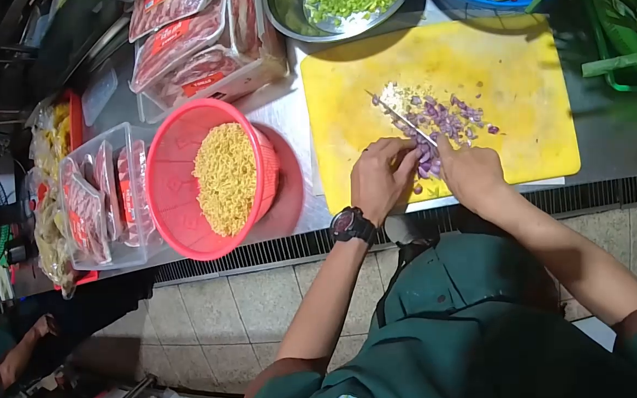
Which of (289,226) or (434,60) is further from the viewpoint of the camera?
(289,226)

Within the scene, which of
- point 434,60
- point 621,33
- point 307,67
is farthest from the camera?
point 307,67

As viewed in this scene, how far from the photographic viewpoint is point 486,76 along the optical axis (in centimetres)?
47.7

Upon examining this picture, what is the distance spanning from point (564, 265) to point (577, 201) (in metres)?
1.117

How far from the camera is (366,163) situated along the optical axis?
18.60 inches

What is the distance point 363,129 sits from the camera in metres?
0.553

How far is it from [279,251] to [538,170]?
1.260 metres

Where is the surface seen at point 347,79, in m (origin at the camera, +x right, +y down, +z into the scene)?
(0.041, -0.206, 0.554)

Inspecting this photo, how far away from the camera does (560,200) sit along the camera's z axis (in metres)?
1.092

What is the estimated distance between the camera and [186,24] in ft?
1.639

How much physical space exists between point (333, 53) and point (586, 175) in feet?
1.639

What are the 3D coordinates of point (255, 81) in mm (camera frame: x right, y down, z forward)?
(-124, -212, 581)

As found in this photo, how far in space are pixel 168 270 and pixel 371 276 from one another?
1.154 metres

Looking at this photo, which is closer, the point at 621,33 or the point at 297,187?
the point at 621,33

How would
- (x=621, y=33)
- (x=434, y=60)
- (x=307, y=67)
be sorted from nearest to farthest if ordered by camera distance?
(x=621, y=33) < (x=434, y=60) < (x=307, y=67)

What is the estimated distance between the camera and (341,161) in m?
0.573

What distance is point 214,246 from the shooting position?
0.571m

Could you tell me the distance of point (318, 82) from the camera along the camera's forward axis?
22.41 inches

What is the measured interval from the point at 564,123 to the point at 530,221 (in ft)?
0.804

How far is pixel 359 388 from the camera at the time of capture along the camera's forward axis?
0.822 ft

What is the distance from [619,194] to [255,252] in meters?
1.693

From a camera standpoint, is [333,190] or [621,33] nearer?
[621,33]

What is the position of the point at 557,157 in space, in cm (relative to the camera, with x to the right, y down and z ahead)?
(38.3, -8.1, 44.6)
